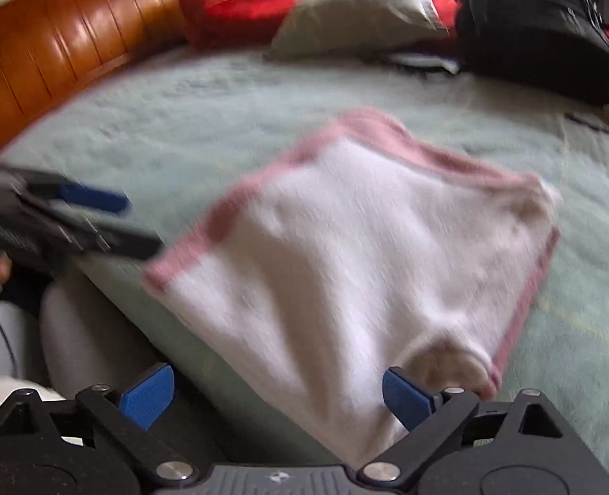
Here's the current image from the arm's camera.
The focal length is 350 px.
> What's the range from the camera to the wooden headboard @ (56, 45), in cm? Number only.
90.7
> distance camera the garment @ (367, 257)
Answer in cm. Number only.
20.0
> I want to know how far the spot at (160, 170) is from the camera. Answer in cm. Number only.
41.0
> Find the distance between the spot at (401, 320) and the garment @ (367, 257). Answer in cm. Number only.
4.3
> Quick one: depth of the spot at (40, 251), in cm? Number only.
13.9
